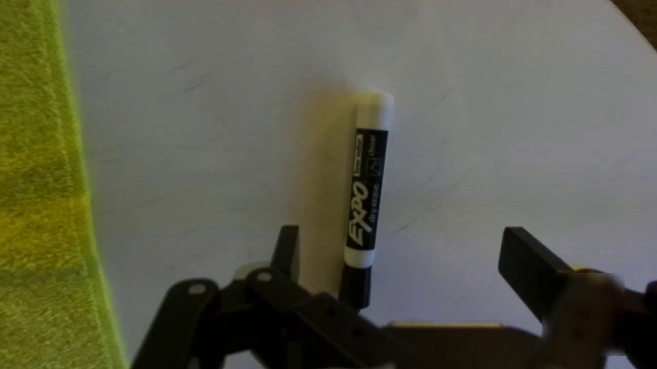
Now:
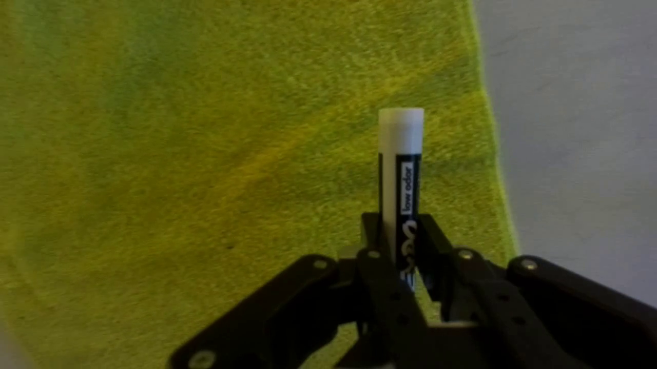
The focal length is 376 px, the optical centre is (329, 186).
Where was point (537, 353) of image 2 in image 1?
on the gripper
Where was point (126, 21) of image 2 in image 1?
out of view
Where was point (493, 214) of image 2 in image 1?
[93, 327]
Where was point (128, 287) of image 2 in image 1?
out of view
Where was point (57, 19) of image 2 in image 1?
out of view
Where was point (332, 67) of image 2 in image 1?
out of view
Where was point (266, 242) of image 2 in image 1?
out of view
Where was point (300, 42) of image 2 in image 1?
out of view
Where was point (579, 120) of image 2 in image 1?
[185, 236]
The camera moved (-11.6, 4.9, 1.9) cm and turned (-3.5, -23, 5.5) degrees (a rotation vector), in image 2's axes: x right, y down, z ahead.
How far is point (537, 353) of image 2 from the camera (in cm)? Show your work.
Match in image 1: it moves with the camera, so can't triangulate
Depth by eye: about 7.5 cm
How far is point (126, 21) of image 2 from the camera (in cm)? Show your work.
Match in image 1: out of view, so can't triangulate
Depth by eye: about 19.4 cm
